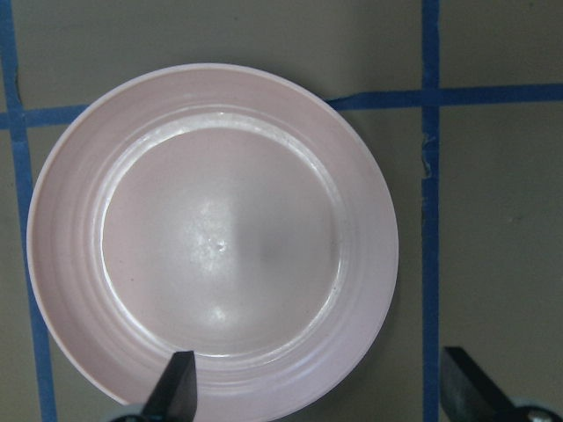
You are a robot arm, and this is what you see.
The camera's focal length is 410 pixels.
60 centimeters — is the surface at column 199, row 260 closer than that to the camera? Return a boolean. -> true
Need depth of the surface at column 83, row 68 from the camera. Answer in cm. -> around 23.6 centimeters
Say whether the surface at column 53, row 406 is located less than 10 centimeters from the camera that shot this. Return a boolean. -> false
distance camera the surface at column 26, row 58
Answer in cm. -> around 23.6 centimeters
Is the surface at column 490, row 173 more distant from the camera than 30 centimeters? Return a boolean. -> false
